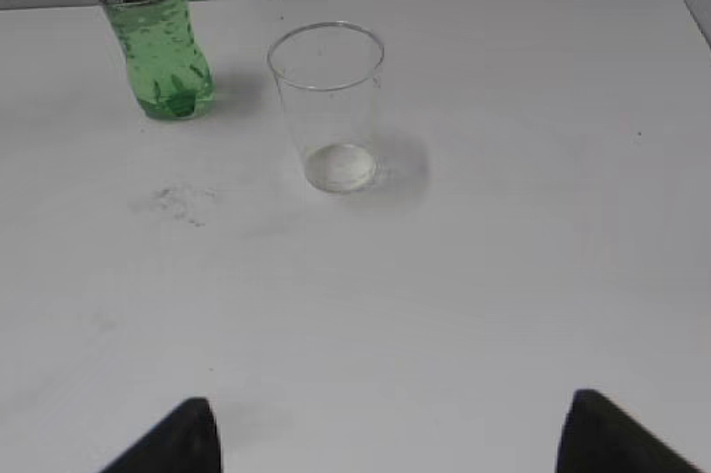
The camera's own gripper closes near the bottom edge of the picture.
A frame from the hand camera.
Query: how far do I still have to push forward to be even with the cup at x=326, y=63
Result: 39.1 cm
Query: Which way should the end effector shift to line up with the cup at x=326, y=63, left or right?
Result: left
